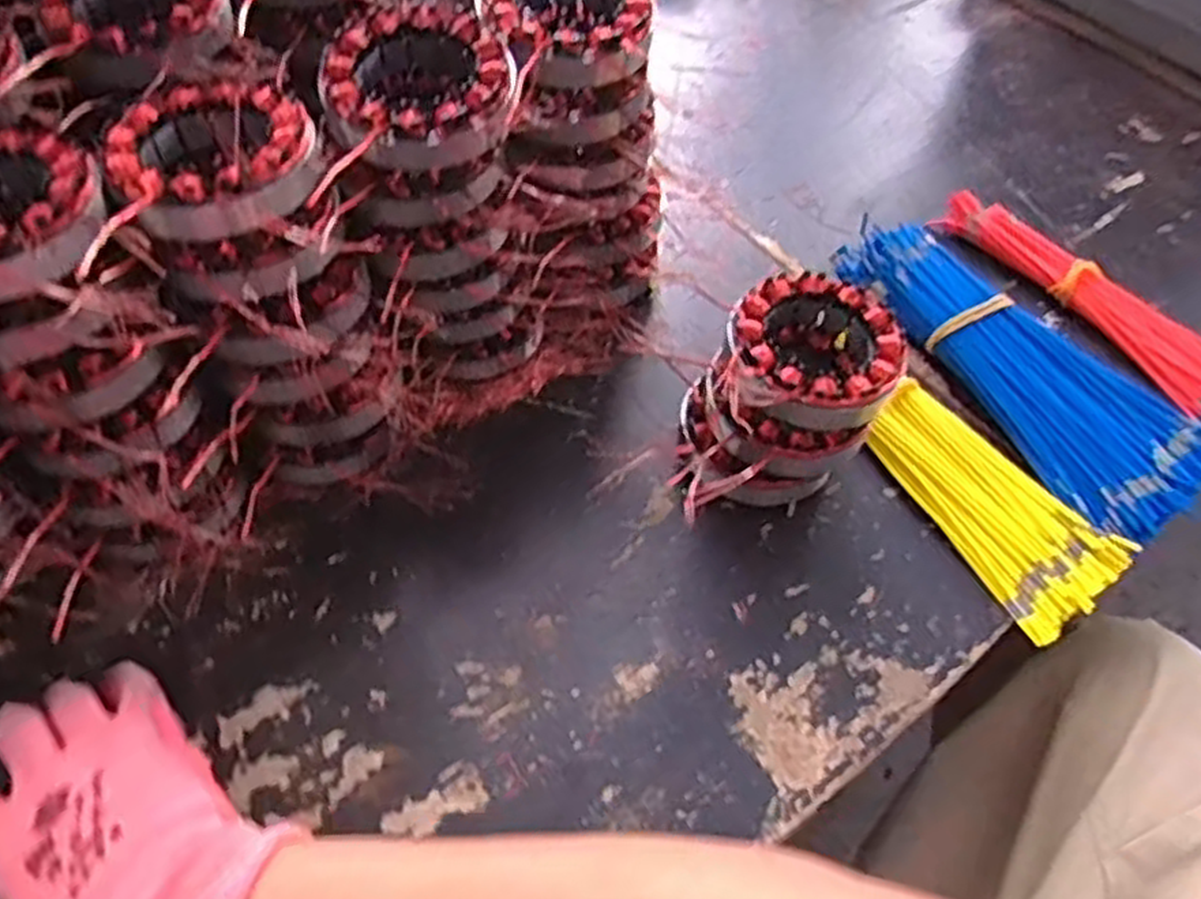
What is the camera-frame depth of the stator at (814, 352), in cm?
45.7
